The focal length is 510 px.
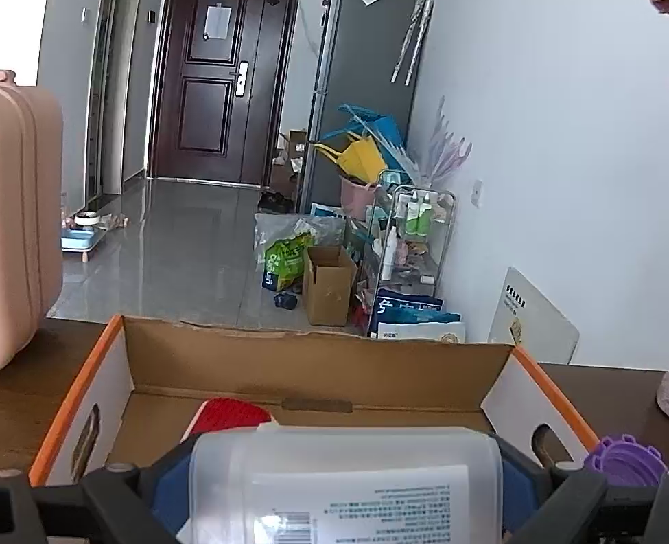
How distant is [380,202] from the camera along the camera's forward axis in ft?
6.891

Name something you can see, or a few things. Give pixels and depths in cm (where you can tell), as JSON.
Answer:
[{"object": "open cardboard box", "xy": [324, 359], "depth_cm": 39.4}, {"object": "clear plastic bottle", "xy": [351, 500]}]

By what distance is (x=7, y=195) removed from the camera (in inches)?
12.55

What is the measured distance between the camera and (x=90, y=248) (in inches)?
99.51

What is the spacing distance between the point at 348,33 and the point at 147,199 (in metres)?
2.070

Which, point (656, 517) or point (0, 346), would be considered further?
point (0, 346)

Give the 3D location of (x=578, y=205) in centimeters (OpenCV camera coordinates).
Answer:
(58.8, -16.9, 113.9)

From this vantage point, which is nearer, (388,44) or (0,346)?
(0,346)

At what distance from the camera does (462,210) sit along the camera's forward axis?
74.19 inches

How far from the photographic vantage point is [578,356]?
3.453 ft

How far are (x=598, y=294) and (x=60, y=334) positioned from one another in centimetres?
102.2

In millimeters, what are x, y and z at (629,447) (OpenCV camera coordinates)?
(122, 70, 177)

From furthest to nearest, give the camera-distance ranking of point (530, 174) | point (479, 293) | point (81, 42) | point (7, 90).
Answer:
1. point (81, 42)
2. point (479, 293)
3. point (530, 174)
4. point (7, 90)

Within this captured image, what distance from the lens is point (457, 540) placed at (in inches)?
4.04

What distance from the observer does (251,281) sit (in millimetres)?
2635

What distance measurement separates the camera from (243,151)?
4.466 m

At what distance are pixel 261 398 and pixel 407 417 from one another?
12.1cm

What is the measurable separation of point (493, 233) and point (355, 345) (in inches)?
51.68
